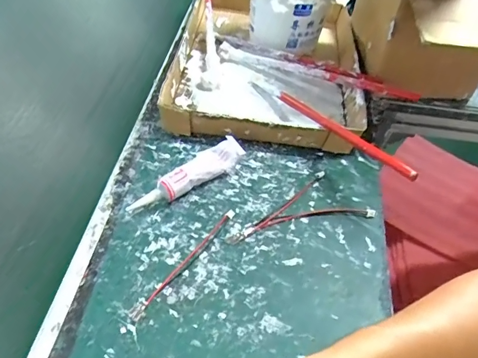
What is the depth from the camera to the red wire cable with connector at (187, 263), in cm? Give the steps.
Opposite edges: (234, 211), (131, 319)
Real span across the view ≈ 13.5 cm
Span in pixels = √((234 − 131)² + (319 − 211)²) = 149 px
Focal length ≈ 410 px
Depth = focal length × real span / span in pixels = 410 × 13.5 / 149 = 37.1 cm
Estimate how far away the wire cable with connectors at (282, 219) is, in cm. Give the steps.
Opposite edges: (225, 240), (376, 212)
Real span across the view ≈ 15.5 cm
Span in pixels = √((376 − 225)² + (240 − 212)²) = 154 px
Depth = focal length × real span / span in pixels = 410 × 15.5 / 154 = 41.3 cm
